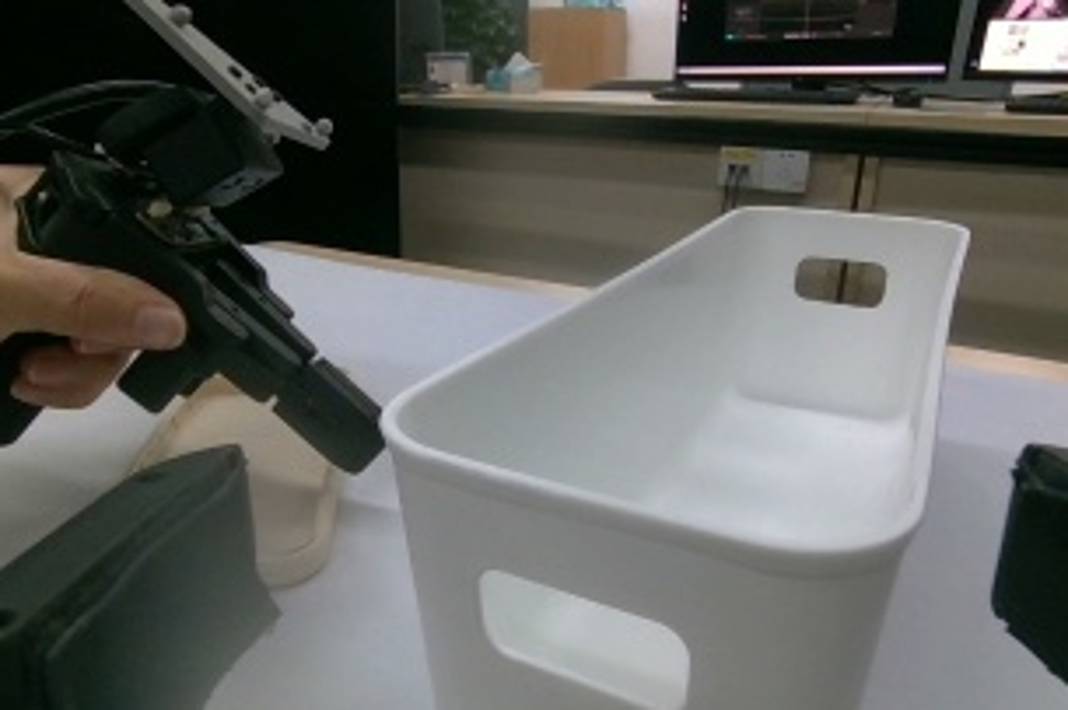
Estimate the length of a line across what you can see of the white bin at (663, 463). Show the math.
Actual size: about 8.7 cm
Edges: (396, 470), (901, 550)
Size in the image = sqrt((901 - 396)^2 + (550 - 470)^2) = 511 px
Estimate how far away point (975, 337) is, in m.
1.446
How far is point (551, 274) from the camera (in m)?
1.786
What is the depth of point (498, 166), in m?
1.734
